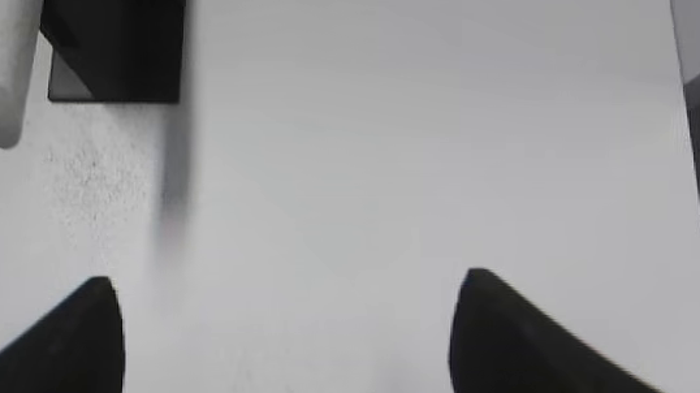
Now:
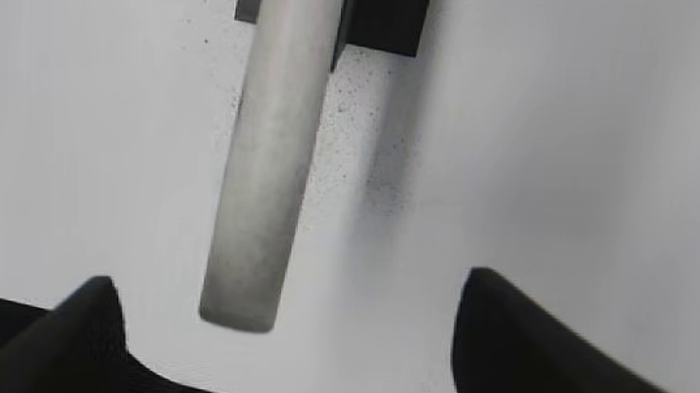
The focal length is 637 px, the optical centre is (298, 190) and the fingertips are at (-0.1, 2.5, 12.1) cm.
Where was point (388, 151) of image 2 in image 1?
[173, 171]
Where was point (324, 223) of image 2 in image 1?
[133, 231]
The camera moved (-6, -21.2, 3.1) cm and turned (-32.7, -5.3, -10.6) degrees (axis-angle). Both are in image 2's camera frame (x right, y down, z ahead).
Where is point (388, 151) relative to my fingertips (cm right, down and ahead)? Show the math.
Match in image 1: (173, 171)
Lens distortion: small
Corrected for the turn = (173, 171) rotated by (32.7, 5.3, 10.6) degrees = (260, -265)
Parallax in y = -265 - 151 = -416 px
Pixels from centre = -265 - 190 = -455 px
Depth = (focal length * move down - pixels from centre * move ahead) / parallax = (637 * (-21.2) - (-455) * 3.1) / (-416) = (-13504.4 - (-1410.5)) / (-416) = -12093.9 / (-416) = 29.1 cm
Right of the camera = (x - centre x) * depth / focal length = (388 - 298) * 29.1 / 637 = 4.1 cm
Down from the camera = (y - centre y) * depth / focal length = (151 - 190) * 29.1 / 637 = -1.8 cm
From the fingertips = (right, down, depth) - fingertips = (4.1, -1.8, 29.1) - (-0.1, 2.5, 12.1) = (4.2, -4.3, 17.0) cm
Between the fingers? no
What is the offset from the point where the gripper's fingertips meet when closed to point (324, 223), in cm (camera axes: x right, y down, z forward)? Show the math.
Match in image 1: (133, 231)
Lens distortion: small
Corrected for the turn = (133, 231) rotated by (32.7, 5.3, 10.6) degrees = (208, -190)
Parallax in y = -190 - 223 = -413 px
Pixels from centre = -190 - 190 = -380 px
Depth = (focal length * move down - pixels from centre * move ahead) / parallax = (637 * (-21.2) - (-380) * 3.1) / (-413) = (-13504.4 - (-1178)) / (-413) = -12326.4 / (-413) = 29.8 cm
Right of the camera = (x - centre x) * depth / focal length = (324 - 298) * 29.8 / 637 = 1.2 cm
Down from the camera = (y - centre y) * depth / focal length = (223 - 190) * 29.8 / 637 = 1.5 cm
From the fingertips = (right, down, depth) - fingertips = (1.2, 1.5, 29.8) - (-0.1, 2.5, 12.1) = (1.3, -1.0, 17.7) cm
Between the fingers? no
